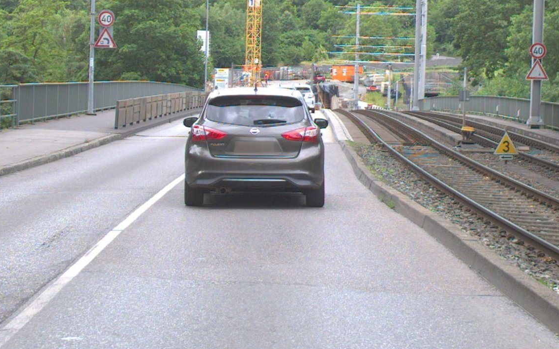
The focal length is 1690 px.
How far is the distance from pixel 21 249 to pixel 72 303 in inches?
151

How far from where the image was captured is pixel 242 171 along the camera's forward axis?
2017 cm

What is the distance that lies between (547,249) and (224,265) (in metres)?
5.51

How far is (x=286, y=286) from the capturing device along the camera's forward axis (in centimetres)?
1310

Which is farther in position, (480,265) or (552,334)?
(480,265)

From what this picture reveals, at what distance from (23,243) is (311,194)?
17.4 feet

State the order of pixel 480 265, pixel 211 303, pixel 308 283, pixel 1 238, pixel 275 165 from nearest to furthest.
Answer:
pixel 211 303 < pixel 308 283 < pixel 480 265 < pixel 1 238 < pixel 275 165

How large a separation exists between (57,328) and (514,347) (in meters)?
2.97

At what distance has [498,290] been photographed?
1284cm

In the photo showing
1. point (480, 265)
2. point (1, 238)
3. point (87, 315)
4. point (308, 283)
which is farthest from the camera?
point (1, 238)

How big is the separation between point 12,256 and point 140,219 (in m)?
3.88

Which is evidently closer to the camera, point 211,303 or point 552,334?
point 552,334

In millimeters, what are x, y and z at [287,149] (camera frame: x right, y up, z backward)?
(101, 300, -20173)

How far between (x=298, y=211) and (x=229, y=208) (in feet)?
2.93

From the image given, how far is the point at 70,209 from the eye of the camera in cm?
2039

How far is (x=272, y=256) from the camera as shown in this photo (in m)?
15.2

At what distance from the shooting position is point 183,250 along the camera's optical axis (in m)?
15.7

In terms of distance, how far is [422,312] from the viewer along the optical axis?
11.7 metres

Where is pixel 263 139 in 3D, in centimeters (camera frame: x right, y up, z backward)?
(-19, 41, -2018)

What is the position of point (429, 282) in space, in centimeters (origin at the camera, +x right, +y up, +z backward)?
(118, -85, -1338)

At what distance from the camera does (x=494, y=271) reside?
13712 millimetres

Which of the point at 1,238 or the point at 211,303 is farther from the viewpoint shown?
the point at 1,238

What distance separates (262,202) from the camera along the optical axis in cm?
2176
